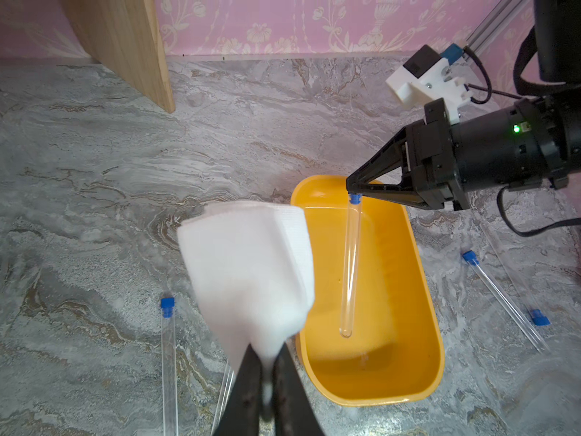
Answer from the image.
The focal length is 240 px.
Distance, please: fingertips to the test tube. Around 27.7 centimeters
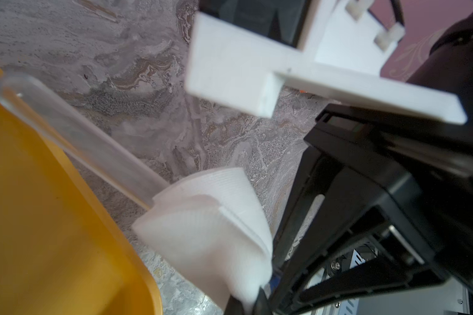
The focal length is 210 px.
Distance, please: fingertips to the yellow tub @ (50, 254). Around 17.2 centimeters
